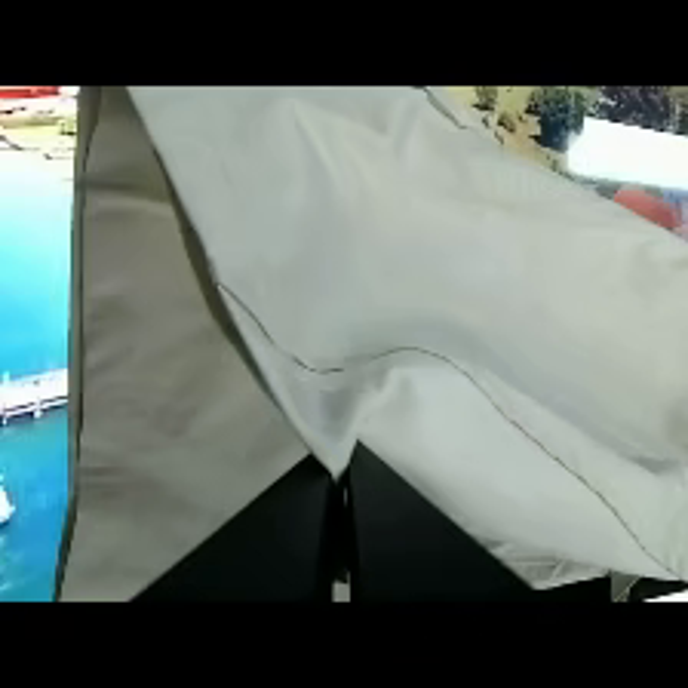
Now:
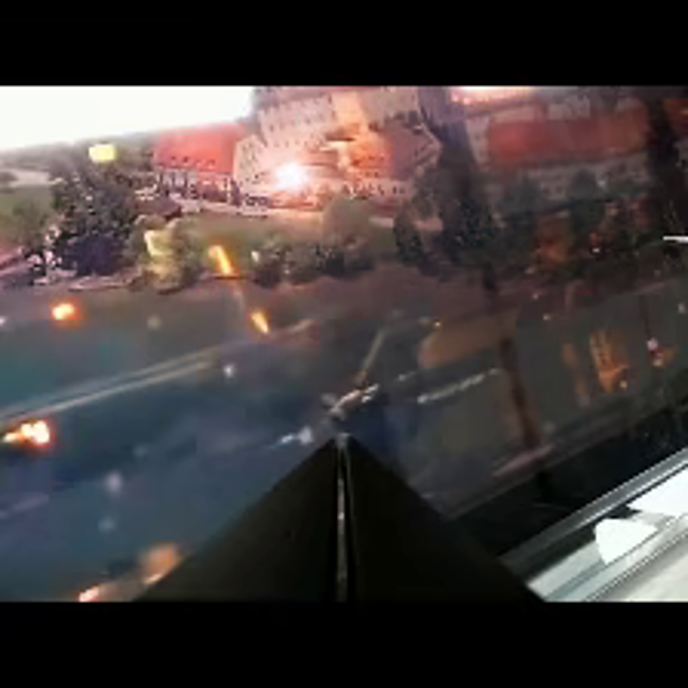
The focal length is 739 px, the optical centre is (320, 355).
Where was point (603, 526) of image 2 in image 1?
out of view
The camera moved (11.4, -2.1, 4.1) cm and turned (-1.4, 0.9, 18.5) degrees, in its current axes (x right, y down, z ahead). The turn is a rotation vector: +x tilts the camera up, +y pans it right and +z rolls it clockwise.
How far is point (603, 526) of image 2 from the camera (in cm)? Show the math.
Match in image 1: out of view, so can't triangulate
Estimated depth ~ 49.3 cm
